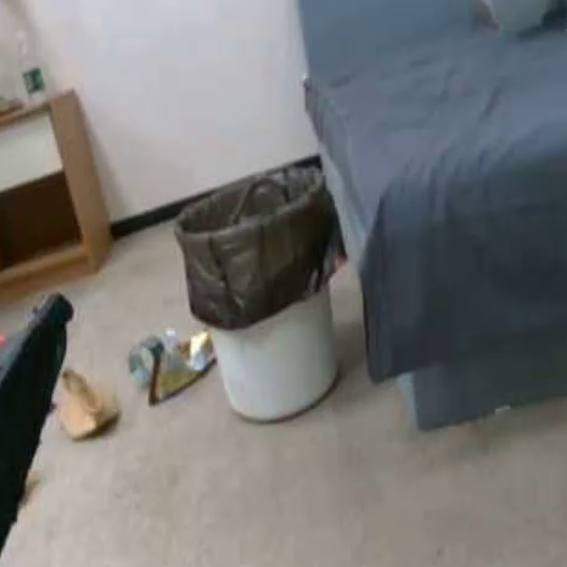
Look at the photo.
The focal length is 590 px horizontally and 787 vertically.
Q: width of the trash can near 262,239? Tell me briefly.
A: Edge to edge, the trash can near 262,239 spans 0.215m.
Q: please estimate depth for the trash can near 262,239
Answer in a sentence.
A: The trash can near 262,239 lies at roughly 0.867m from the camera.
